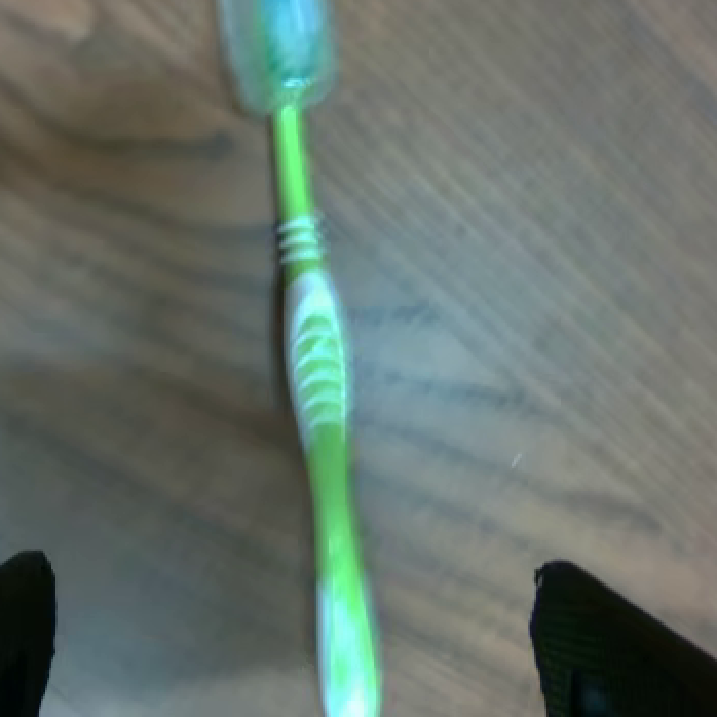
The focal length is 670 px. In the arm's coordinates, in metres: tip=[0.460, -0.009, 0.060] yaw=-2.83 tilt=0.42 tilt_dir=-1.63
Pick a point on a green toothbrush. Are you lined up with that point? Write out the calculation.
Green toothbrush: pixel (272, 7)
Spot straight below the gripper: (253, 471)
Gap right in the image ≈ 0.002 m
Gap up in the image ≈ 0.098 m
Image right, in the arm's axes = (cos(yaw), sin(yaw)) = (cos(-2.83), sin(-2.83)) = (-0.952, -0.307)
Image up, in the arm's axes = (-sin(yaw), cos(yaw)) = (0.307, -0.952)
Move = gap right × image right + gap up × image up = 0.002 × (-0.952, -0.307) + 0.098 × (0.307, -0.952) = (0.028, -0.094) m
Goal = tip + move = (0.460, -0.009) + (0.028, -0.094) = (0.488, -0.103) m
Length of the move = √(0.028² + (-0.094)²) = 0.098 m
Lined up (within 0.02 m)? 0.098 ≥ 0.02, so no
